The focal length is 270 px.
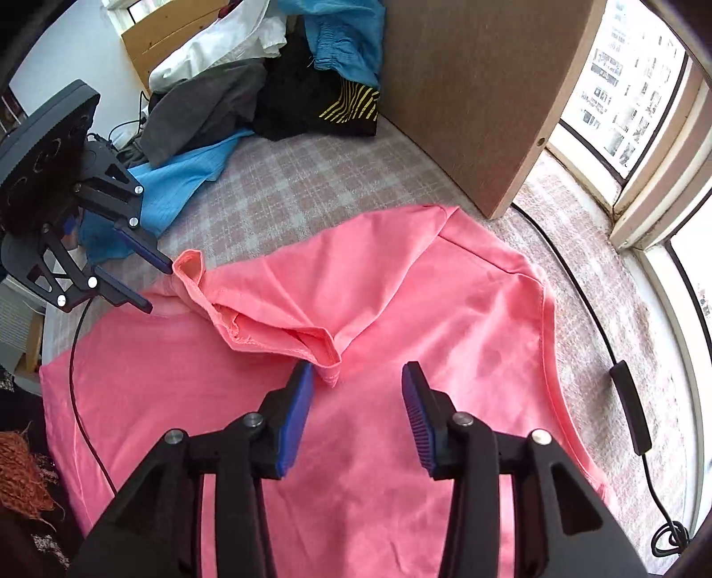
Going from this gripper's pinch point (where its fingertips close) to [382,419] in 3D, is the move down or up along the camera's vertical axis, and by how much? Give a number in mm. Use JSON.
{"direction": "down", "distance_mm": 35}

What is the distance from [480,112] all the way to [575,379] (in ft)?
0.661

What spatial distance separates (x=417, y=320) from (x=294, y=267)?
0.308 ft

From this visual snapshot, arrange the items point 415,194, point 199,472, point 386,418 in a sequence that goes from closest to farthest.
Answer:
point 199,472, point 386,418, point 415,194

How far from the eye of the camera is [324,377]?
16.1 centimetres

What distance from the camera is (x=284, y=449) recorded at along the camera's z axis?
7.3 centimetres

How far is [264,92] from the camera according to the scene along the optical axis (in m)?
0.233

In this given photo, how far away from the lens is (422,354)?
161 mm

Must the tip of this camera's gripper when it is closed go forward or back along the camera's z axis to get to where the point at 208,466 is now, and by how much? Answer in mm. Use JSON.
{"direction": "back", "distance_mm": 63}

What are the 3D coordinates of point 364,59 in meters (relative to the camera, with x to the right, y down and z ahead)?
(0.010, -0.247, 0.207)

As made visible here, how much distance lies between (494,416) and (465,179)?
18.4 centimetres

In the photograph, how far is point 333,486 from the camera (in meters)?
0.133

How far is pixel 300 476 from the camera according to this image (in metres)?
0.140

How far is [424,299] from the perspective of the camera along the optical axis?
0.178 meters

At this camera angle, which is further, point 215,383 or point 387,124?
point 387,124

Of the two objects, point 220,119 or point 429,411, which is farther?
point 220,119

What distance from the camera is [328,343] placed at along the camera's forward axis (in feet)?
0.552

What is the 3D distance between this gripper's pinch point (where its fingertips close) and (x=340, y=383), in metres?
0.038

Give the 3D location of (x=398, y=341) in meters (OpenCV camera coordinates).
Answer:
(0.027, 0.028, 0.168)

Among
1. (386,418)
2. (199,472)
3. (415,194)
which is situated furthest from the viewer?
(415,194)

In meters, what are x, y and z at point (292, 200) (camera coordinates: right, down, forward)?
(-0.056, -0.085, 0.231)

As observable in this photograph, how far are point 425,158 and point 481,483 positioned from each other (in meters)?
0.258

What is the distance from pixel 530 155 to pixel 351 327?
171 millimetres

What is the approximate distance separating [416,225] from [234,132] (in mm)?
246

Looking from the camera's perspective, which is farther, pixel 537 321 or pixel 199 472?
pixel 537 321

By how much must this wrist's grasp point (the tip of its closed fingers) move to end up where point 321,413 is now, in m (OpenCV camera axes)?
(-0.021, 0.034, 0.025)

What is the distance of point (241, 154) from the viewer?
0.276 metres
